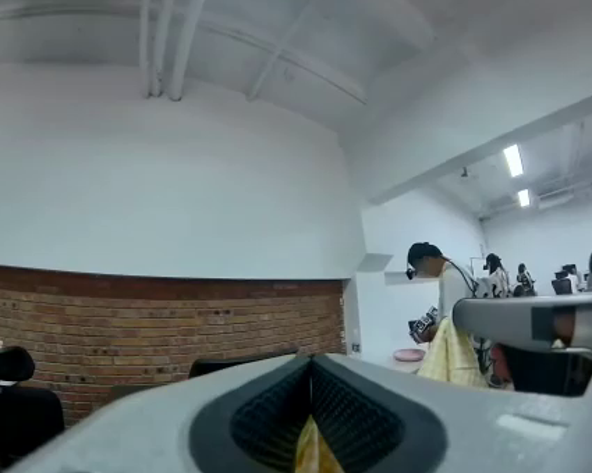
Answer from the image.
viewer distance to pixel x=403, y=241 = 248 cm.
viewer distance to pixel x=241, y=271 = 138 cm.
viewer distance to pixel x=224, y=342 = 131 cm.
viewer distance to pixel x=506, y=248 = 413 cm.
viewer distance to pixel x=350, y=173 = 215 cm.
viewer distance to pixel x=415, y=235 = 269 cm.
